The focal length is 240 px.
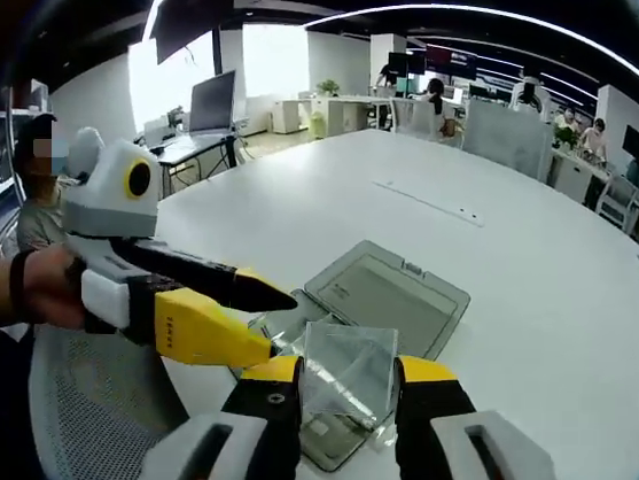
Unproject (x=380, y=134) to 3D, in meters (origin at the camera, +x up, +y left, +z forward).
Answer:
(0.521, -0.290, 1.084)

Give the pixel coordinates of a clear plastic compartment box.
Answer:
(383, 296)

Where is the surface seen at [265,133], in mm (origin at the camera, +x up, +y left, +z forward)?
(2231, 1162, 4662)

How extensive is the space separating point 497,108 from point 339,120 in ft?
11.109

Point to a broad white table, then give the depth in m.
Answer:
(528,257), 0.334 m

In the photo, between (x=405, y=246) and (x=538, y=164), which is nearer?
(x=405, y=246)

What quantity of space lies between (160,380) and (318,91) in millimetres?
4777

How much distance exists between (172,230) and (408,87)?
13.653 feet

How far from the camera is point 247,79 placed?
3789 millimetres

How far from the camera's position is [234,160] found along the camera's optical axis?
0.969 m

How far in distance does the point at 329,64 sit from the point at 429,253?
6040 mm

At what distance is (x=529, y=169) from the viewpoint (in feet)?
2.564

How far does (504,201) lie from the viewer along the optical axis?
51.2 cm

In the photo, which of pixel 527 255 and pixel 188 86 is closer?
pixel 527 255

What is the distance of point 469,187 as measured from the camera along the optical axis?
1.890ft

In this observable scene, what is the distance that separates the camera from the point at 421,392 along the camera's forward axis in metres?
0.066

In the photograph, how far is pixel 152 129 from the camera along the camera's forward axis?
183.9 cm

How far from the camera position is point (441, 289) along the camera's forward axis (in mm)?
255
